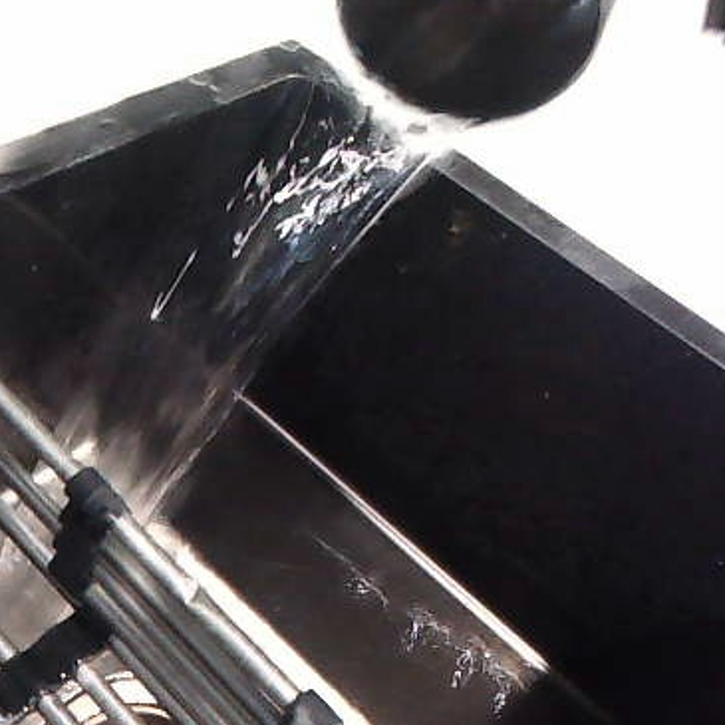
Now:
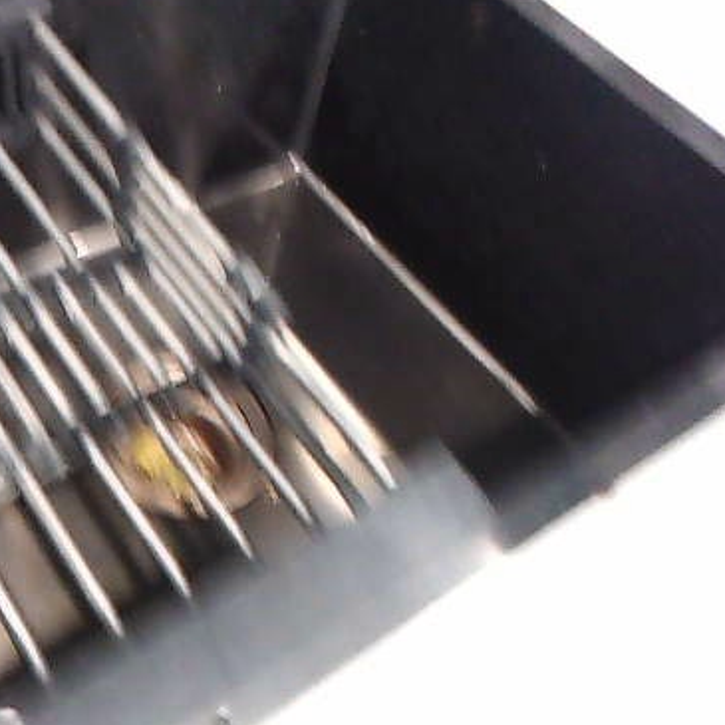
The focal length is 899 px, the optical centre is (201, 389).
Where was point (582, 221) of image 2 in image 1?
[607, 461]
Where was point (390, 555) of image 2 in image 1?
out of view
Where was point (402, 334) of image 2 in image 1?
[374, 580]
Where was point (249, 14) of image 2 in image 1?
[167, 221]
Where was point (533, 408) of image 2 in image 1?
[542, 660]
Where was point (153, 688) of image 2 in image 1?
out of view
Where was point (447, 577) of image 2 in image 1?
out of view
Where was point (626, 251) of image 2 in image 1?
[670, 500]
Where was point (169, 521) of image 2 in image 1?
out of view
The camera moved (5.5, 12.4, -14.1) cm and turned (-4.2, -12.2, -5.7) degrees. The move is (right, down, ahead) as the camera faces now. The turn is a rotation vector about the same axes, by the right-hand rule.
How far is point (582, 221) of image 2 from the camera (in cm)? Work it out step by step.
Same point in image 1: (607, 461)
Lens distortion: small
Corrected for the turn = (607, 461) rotated by (4.2, 12.2, 5.7) degrees = (855, 455)
Parallax in x = 855 - 582 = 273 px
Pixels from centre = 855 - 201 = 654 px
Depth = (focal length * move right - pixels from centre * move ahead) / parallax = (899 * 5.5 - 654 * (-14.1)) / 273 = (4944.5 - (-9221.4)) / 273 = 14165.9 / 273 = 51.9 cm
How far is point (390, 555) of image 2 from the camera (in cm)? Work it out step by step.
Same point in image 1: out of view, so can't triangulate
Depth: about 29.9 cm
